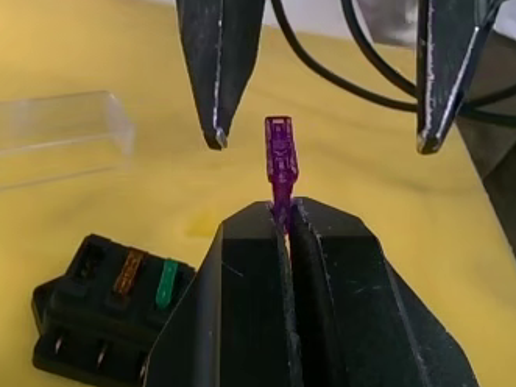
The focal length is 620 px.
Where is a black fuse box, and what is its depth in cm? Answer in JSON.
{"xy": [102, 314], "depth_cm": 20.1}
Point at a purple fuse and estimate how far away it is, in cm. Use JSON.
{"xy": [281, 158], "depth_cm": 10.2}
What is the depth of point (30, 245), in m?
0.259
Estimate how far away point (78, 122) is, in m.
0.327
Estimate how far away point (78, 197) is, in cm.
28.6
